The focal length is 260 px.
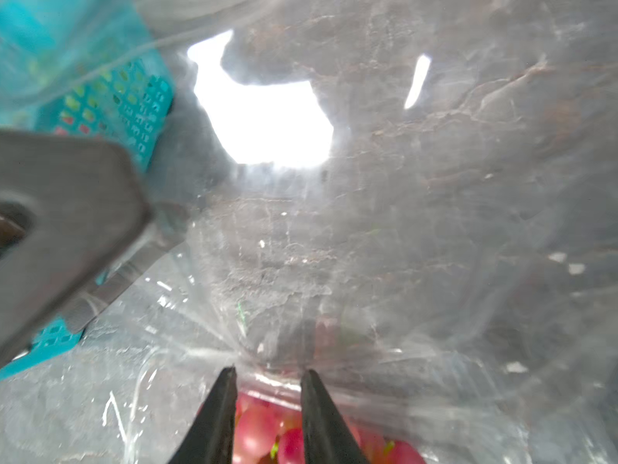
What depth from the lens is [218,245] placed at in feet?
0.67

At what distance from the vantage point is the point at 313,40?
220 millimetres

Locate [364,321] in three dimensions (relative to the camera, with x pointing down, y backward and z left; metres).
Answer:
(0.050, -0.163, -0.032)

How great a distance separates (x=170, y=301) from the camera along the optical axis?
20.6 cm

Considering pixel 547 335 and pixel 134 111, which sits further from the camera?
pixel 134 111

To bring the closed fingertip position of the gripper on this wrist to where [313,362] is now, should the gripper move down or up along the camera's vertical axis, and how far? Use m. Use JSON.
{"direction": "down", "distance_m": 0.025}

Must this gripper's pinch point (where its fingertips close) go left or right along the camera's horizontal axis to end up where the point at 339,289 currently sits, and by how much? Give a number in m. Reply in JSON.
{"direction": "right", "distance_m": 0.032}

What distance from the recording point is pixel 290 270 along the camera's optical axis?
0.18m

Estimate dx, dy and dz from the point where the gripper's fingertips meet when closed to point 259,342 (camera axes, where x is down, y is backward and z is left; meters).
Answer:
(0.021, -0.083, 0.022)

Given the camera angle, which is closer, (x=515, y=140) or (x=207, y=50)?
(x=515, y=140)

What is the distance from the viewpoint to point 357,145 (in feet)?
0.62

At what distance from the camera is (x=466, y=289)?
6.03 inches

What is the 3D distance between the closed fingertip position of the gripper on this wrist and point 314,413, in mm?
20

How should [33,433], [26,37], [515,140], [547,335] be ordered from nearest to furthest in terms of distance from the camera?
[547,335], [515,140], [33,433], [26,37]

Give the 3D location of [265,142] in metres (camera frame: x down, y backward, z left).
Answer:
(-0.069, -0.212, 0.038)

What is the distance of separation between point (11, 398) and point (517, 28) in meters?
0.54

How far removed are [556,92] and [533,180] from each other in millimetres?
48

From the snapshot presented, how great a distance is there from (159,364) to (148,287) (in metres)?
0.06

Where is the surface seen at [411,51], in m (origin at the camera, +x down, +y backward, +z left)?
(-0.116, -0.192, -0.069)

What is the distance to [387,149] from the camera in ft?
0.60

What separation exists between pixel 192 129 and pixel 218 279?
0.14 metres

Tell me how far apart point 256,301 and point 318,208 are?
7.7 cm

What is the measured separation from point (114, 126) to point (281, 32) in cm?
16.5

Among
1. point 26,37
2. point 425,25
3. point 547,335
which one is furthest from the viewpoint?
point 26,37

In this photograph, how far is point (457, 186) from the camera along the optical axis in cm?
16.6

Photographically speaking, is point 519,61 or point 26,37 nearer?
point 519,61

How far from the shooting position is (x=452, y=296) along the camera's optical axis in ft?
0.51
